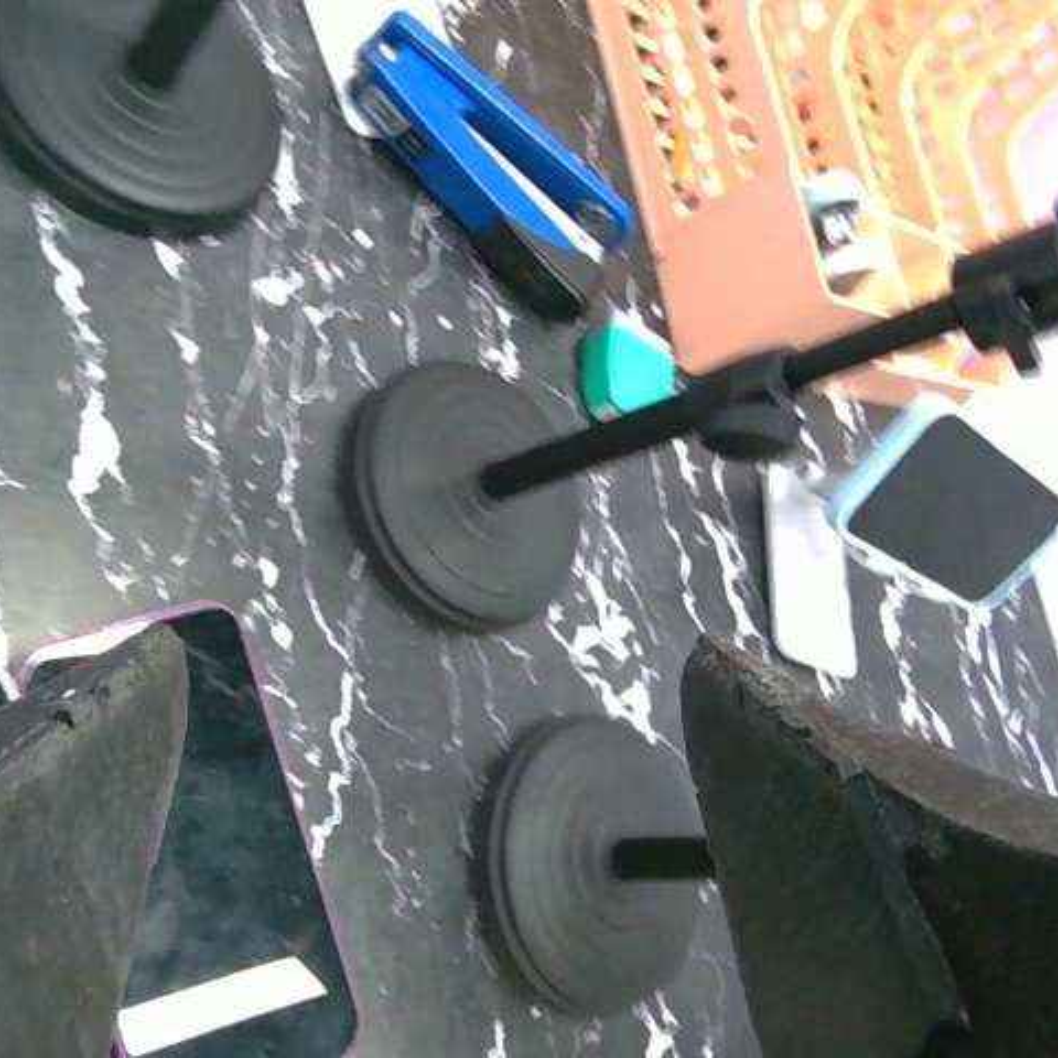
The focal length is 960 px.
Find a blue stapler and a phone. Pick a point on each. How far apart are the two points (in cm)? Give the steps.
Blue stapler: pixel (543, 219), depth: about 42.8 cm
Phone: pixel (946, 516), depth: about 45.7 cm
Difference across the image: about 23.8 cm
Depth difference = 45.7 - 42.8 = 2.9 cm
Straight-line distance = sqrt(difference across the image^2 + depth difference^2) = sqrt(23.8^2 + 2.9^2) = 24.0 cm
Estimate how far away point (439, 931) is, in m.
0.330
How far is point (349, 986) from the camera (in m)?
0.296
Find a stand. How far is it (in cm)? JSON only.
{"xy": [122, 87], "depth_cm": 32.3}
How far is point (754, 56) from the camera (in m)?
0.474
